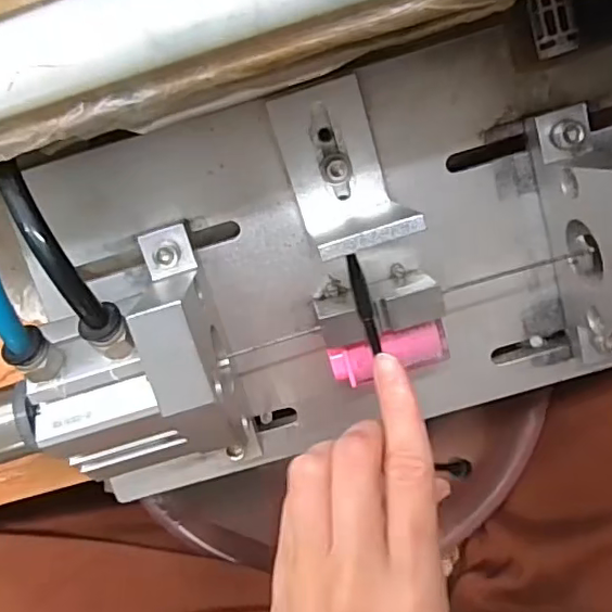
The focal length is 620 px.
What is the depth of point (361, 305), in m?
0.24
